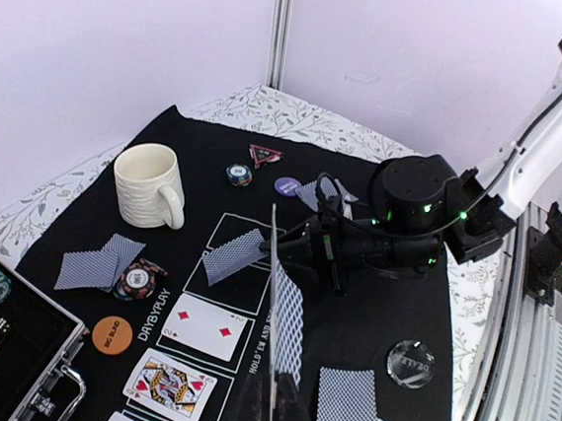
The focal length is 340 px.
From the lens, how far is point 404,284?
0.440m

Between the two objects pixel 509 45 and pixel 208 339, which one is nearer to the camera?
pixel 208 339

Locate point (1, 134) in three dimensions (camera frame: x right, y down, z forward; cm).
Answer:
(-42.7, -12.0, 38.4)

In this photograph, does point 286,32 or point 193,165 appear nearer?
point 193,165

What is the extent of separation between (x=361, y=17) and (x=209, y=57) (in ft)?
1.197

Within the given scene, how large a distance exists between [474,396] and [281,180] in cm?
44.1

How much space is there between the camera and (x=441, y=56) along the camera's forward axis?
62.6 cm

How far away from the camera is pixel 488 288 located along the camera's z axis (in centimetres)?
45.1

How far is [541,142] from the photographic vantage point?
0.253m

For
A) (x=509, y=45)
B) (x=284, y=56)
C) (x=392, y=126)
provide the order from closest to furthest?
(x=509, y=45), (x=392, y=126), (x=284, y=56)

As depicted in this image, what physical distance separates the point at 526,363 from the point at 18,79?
0.848 m

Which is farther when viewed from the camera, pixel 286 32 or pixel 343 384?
pixel 286 32

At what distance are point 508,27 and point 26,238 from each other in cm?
94.1

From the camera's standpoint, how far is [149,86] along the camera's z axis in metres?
0.599

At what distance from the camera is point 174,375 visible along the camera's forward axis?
0.307 metres

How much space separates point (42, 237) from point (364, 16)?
2.565 feet

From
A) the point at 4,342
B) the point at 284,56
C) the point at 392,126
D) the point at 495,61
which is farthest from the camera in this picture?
the point at 284,56

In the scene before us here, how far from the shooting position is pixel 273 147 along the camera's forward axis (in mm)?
646

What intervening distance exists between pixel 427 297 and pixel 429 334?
0.198ft

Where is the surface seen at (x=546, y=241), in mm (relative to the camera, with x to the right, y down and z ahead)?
(469, 51, 466)

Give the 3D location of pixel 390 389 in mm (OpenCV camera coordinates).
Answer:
(124, 200, 327)

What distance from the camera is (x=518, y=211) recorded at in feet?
0.942

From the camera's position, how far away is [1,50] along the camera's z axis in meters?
0.323
